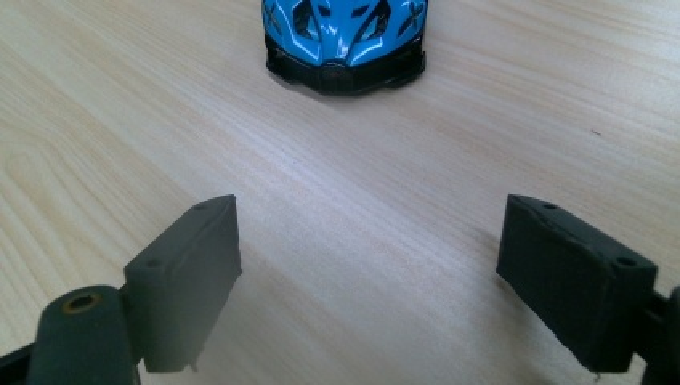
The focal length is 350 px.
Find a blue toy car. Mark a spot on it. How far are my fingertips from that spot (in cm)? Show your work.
Where the fingertips would meet: at (367, 212), depth: about 11.2 cm
Blue toy car: at (344, 44), depth: about 13.2 cm
Forward = object depth - fingertip depth = 13.2 - 11.2 = 2.0 cm
Right of the fingertips: about -0.7 cm
Down from the fingertips: about -6.2 cm
Distance = sqrt(forward^2 + right^2 + down^2) = sqrt(2.0^2 + (-0.7)^2 + (-6.2)^2) = 6.6 cm
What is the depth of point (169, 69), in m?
0.163
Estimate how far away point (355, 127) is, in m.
0.136
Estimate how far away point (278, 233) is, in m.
0.119
